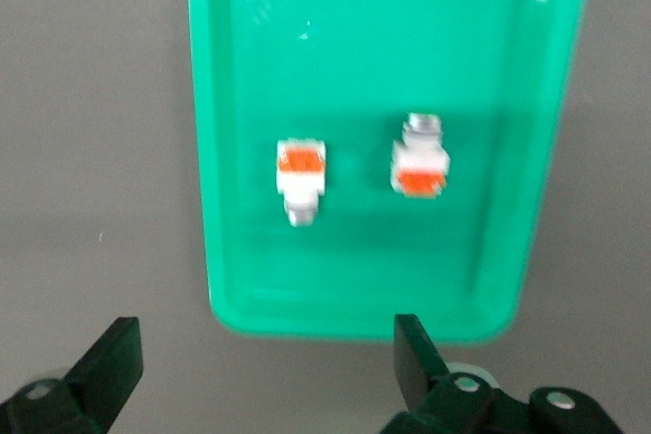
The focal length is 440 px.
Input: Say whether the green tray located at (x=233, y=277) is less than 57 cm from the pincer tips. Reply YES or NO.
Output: YES
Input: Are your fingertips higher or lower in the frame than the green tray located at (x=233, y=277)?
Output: lower
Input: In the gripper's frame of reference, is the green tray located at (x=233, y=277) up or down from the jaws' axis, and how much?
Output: down 4.4 cm
